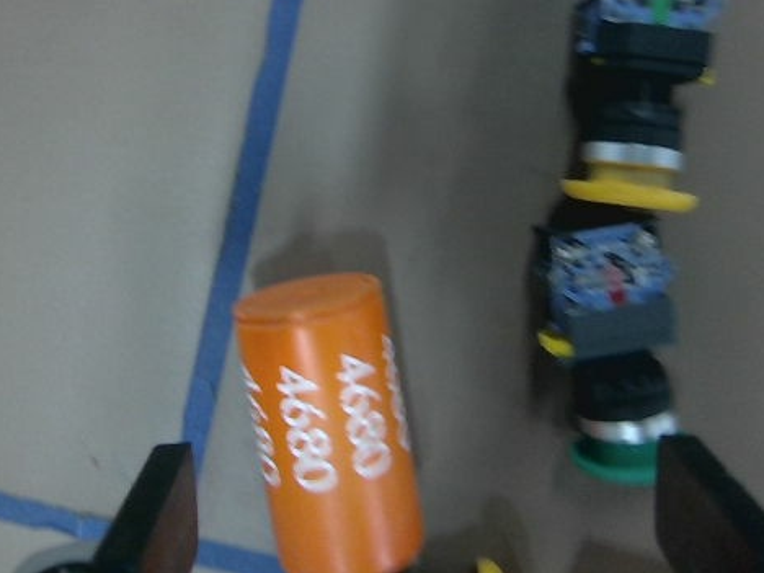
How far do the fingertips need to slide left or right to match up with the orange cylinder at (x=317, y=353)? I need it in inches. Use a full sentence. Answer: To line the gripper up with the orange cylinder at (x=317, y=353), it needs to move 1.0 in to the left.
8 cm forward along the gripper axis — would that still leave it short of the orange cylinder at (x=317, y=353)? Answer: no
